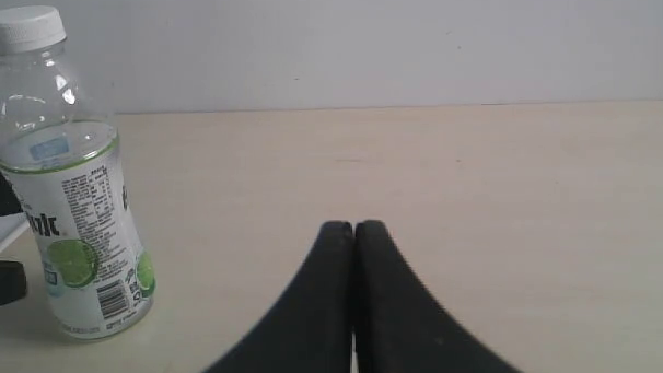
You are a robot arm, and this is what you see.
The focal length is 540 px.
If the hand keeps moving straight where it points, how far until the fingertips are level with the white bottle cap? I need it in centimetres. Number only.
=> 18.4
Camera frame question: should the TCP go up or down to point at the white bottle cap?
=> up
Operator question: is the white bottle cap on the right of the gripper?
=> nope
